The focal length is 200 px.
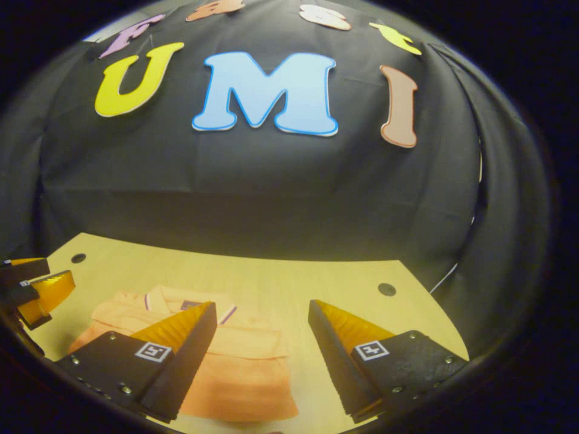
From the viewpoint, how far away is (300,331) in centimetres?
28.8

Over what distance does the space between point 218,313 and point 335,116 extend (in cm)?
54.0

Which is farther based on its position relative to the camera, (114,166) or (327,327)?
(114,166)

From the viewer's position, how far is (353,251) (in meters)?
0.544

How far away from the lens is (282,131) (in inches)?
15.72

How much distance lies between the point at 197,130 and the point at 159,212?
0.259 metres

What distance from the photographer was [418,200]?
1.673ft

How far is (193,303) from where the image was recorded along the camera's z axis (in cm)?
29.5

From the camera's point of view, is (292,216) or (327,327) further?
(292,216)

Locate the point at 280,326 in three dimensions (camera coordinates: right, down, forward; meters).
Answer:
(-0.009, 0.222, 0.295)

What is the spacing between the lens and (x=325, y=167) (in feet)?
1.454

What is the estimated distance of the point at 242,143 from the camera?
1.305 ft

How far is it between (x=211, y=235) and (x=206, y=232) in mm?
16

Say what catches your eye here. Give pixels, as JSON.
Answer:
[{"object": "shirt", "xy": [238, 374]}]

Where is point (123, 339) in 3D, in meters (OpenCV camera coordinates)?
(-0.083, 0.073, 0.050)

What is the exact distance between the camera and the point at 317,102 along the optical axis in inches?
15.02

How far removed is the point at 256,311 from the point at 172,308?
161 mm

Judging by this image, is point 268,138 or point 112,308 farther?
point 268,138
